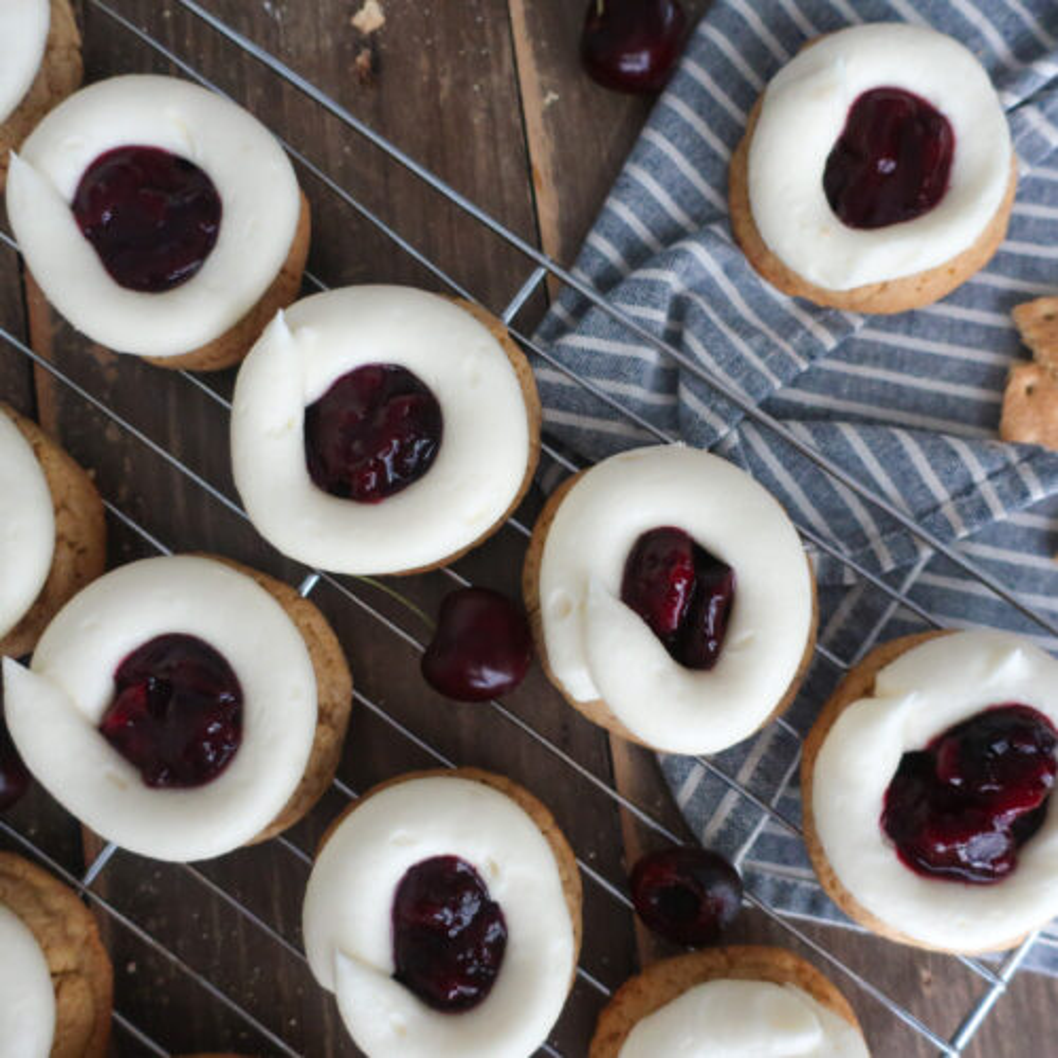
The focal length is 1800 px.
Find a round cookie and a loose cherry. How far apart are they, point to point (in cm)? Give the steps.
Round cookie: at (597, 703), depth ≈ 37.0 cm
Loose cherry: at (686, 894), depth ≈ 37.2 cm
Difference in the image plane ≈ 4.4 cm
Depth difference = 37.2 − 37.0 = 0.2 cm
Total distance = √(difference in the image plane² + depth difference²) = √(4.4² + 0.2²) = 4.4 cm
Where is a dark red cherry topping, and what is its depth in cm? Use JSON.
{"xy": [176, 712], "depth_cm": 35.7}
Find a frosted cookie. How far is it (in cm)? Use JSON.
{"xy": [669, 599], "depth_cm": 35.2}
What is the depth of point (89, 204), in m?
0.369
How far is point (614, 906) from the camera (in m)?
0.391
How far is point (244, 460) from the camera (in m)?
0.361
